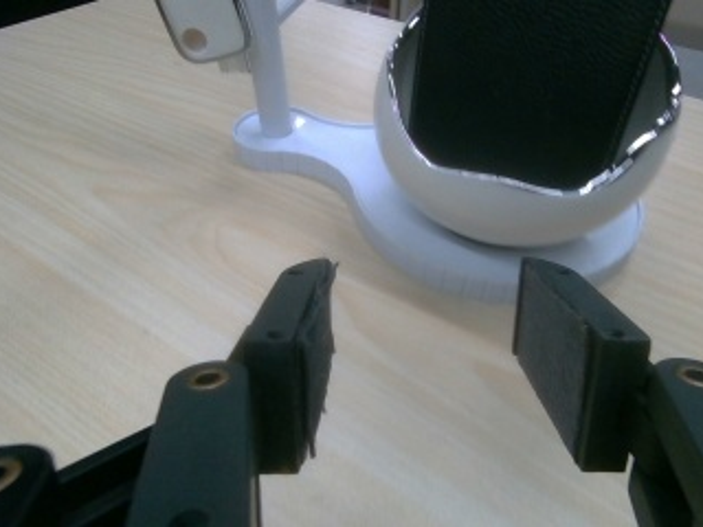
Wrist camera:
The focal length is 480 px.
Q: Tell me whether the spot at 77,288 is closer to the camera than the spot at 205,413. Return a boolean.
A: false
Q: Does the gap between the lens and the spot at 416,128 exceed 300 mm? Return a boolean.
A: false
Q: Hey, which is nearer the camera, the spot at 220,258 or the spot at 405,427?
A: the spot at 405,427
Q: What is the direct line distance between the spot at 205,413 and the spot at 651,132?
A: about 190 mm
